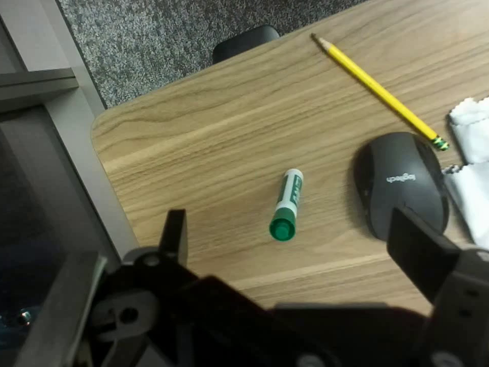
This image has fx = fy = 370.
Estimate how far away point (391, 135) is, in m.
0.31
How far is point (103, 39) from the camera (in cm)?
108.8
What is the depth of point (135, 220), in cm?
41.5
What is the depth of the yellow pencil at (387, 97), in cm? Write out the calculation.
Actual size ~ 14.7 cm
Opposite edges: (313, 33), (447, 149)
Size in pixels = sqrt((447 - 313)**2 + (149 - 33)**2) = 177 px
Distance from the camera = focal length * actual size / size in pixels = 370 * 14.7 / 177 = 30.7 cm
